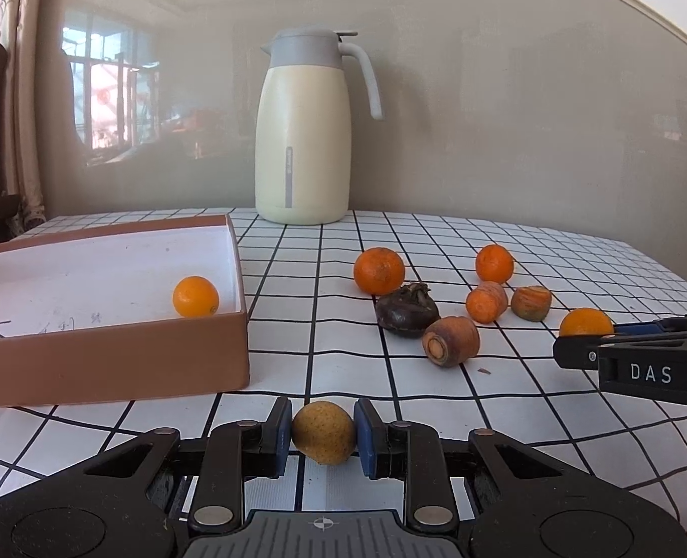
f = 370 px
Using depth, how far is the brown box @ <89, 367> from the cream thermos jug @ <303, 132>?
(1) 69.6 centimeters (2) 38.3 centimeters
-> (2) 38.3 centimeters
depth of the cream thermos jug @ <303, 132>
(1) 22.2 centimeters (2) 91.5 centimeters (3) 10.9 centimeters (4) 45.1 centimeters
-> (4) 45.1 centimeters
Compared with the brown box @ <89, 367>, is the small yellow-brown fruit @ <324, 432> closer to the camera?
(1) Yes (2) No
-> (1) Yes
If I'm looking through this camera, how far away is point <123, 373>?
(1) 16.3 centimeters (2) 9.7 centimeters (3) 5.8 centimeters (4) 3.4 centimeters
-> (1) 16.3 centimeters
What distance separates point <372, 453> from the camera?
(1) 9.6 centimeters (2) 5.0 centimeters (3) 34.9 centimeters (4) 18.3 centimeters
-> (1) 9.6 centimeters
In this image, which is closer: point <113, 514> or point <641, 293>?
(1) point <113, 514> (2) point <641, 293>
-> (1) point <113, 514>
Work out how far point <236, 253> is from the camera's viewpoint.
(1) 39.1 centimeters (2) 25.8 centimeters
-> (2) 25.8 centimeters
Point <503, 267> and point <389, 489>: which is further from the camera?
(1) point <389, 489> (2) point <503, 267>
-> (2) point <503, 267>
